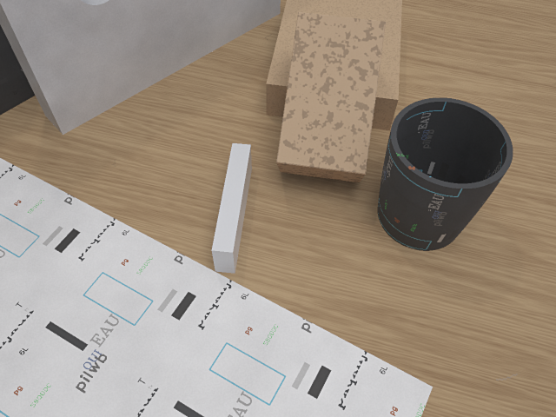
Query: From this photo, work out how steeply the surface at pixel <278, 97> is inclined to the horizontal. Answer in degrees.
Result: 90
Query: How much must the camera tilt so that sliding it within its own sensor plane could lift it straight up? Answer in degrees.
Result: 56
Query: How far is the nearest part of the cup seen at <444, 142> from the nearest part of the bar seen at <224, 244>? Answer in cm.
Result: 7.8
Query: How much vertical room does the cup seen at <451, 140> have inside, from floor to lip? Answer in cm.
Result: 6.4
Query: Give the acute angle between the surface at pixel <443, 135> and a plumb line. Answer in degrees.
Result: 4
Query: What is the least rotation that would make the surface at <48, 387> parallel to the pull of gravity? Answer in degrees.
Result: 90
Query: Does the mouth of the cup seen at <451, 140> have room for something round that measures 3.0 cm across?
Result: Yes.
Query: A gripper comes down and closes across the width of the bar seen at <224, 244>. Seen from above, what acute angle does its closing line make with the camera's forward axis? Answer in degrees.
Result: 84
